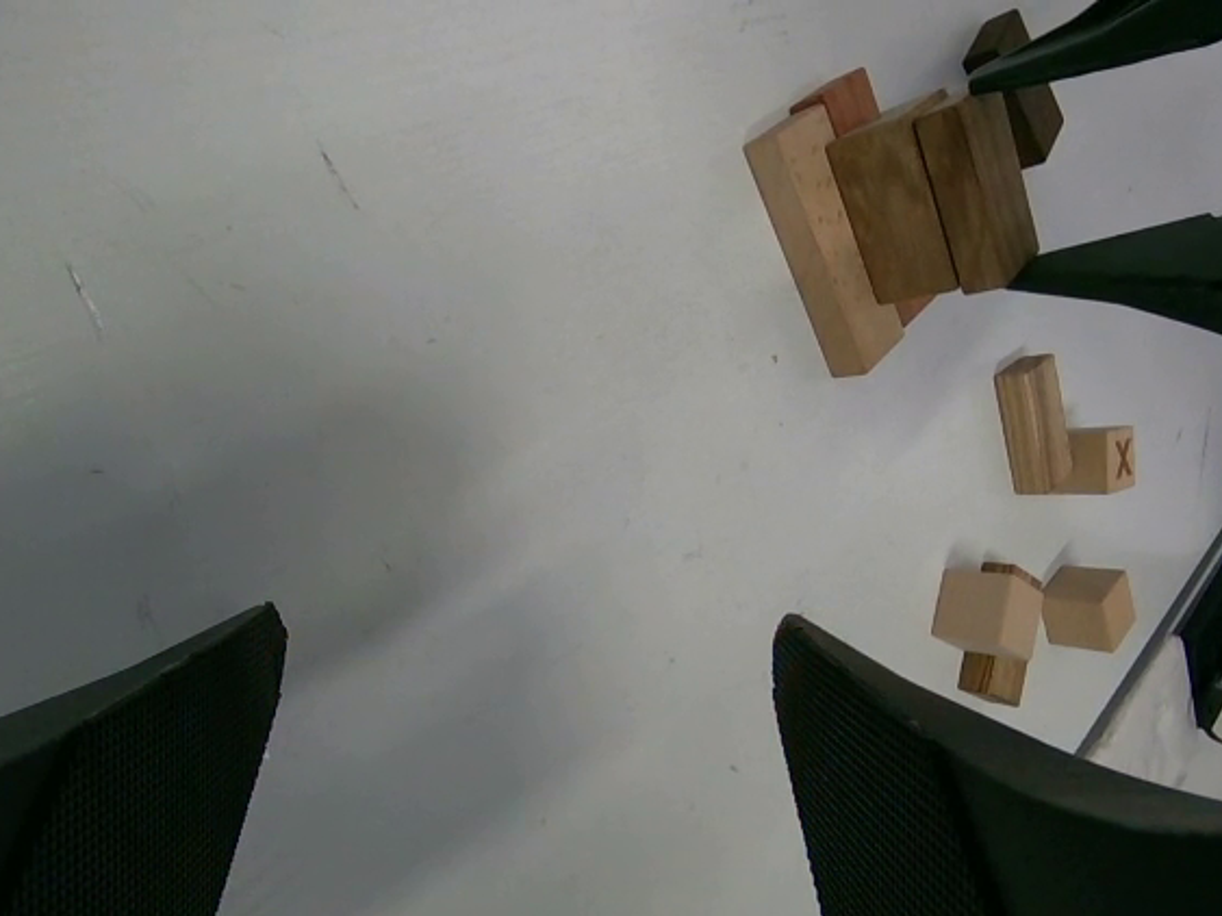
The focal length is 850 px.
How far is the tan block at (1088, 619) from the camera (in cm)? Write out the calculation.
Actual size ~ 3.8 cm
Edge pixels: (1086, 648), (1092, 570)
Apparent size = sqrt((1092 - 1086)**2 + (648 - 570)**2) = 78 px
Depth = focal length * actual size / apparent size = 850 * 3.8 / 78 = 41.4 cm
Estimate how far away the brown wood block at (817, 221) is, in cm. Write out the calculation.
Actual size ~ 9.0 cm
Edge pixels: (782, 122), (869, 370)
Apparent size = sqrt((869 - 782)**2 + (370 - 122)**2) = 263 px
Depth = focal length * actual size / apparent size = 850 * 9.0 / 263 = 29.1 cm
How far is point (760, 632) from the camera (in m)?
0.297
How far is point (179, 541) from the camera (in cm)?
18.4
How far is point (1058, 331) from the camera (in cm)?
42.0
